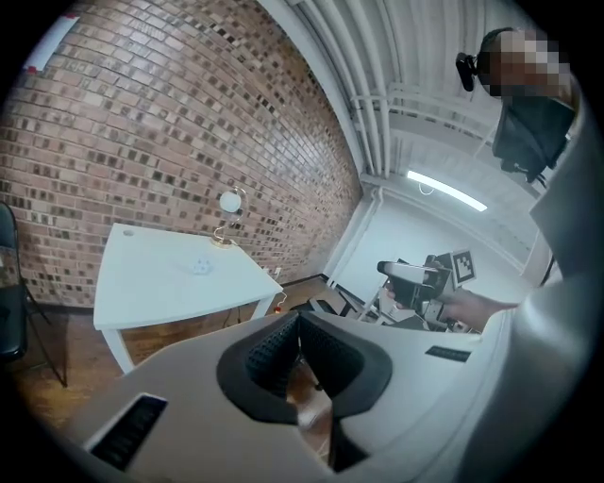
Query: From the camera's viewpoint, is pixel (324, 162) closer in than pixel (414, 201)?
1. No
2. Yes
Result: 2
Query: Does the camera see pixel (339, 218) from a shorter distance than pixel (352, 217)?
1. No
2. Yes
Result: 2
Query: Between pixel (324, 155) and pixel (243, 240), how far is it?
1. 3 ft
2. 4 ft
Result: 2
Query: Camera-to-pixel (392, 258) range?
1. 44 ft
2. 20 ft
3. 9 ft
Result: 3
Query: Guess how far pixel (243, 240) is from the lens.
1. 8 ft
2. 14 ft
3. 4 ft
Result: 3
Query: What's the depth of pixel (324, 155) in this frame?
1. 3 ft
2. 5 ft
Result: 2
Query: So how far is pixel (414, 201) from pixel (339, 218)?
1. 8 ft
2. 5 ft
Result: 2
